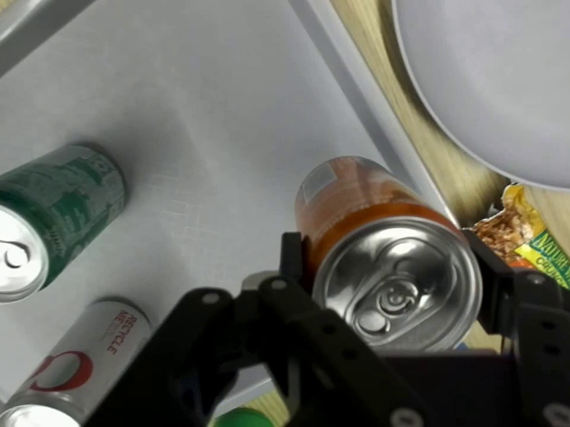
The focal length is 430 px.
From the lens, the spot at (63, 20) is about 25.9 centimetres away.
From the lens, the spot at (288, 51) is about 26.1 centimetres away.
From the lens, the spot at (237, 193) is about 29.7 centimetres away.
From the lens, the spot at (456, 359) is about 9.1 centimetres away.
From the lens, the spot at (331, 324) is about 9.5 centimetres away.
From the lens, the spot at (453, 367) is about 8.9 centimetres away.
